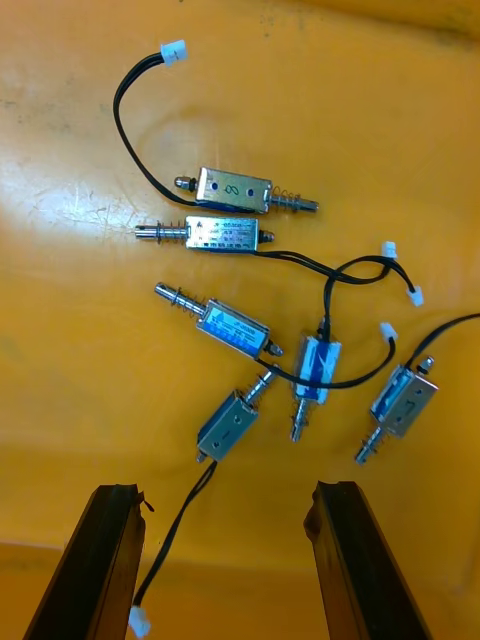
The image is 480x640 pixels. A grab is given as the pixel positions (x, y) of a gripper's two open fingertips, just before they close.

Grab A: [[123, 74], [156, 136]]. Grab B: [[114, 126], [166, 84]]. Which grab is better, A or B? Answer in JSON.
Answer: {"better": "A", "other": "finger_hits_object"}

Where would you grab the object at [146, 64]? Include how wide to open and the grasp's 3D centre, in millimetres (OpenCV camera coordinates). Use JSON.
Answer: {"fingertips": [[68, 147], [237, 52]], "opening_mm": 78, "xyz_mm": [-32, -85, 157]}

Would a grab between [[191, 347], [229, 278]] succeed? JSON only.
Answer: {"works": true}

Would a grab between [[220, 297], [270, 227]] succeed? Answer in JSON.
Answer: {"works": false, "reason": "finger_hits_object"}

